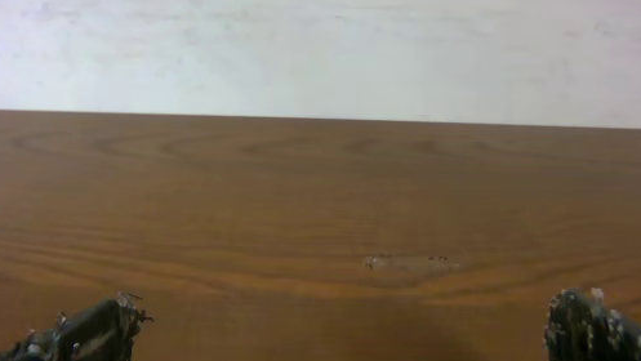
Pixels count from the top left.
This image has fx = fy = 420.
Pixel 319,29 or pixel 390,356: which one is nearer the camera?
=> pixel 390,356
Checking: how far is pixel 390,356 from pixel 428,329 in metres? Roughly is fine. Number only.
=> 0.04
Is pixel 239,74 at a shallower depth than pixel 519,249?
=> no
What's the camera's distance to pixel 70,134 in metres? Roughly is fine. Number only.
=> 0.58
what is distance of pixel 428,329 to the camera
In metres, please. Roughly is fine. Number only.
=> 0.30
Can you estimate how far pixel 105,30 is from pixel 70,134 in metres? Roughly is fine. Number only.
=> 0.15
